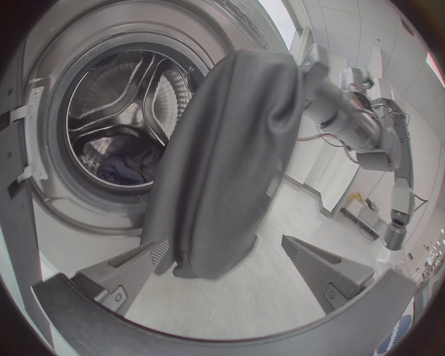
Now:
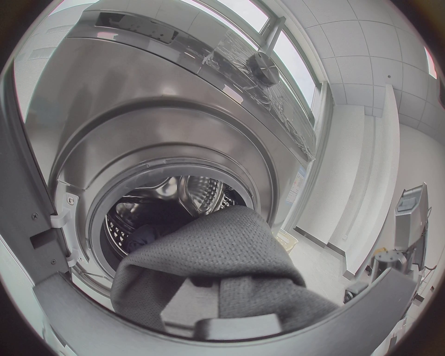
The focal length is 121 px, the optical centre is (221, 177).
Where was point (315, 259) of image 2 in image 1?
[293, 196]
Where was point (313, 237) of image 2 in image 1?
[289, 177]
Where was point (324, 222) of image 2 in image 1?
[300, 163]
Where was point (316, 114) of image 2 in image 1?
[295, 55]
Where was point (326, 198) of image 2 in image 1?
[302, 141]
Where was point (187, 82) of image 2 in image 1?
out of view
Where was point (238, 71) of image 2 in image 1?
out of view
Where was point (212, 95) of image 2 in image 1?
out of view
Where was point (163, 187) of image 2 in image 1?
[129, 114]
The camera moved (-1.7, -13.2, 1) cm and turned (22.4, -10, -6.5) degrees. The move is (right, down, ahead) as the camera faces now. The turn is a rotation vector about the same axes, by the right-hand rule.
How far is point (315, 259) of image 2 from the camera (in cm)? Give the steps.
Same point in image 1: (293, 196)
Lens distortion: too large to triangulate
Estimated depth ≈ 118.4 cm
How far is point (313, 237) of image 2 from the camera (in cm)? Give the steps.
Same point in image 1: (289, 177)
Lens distortion: too large to triangulate
Estimated depth ≈ 176.7 cm
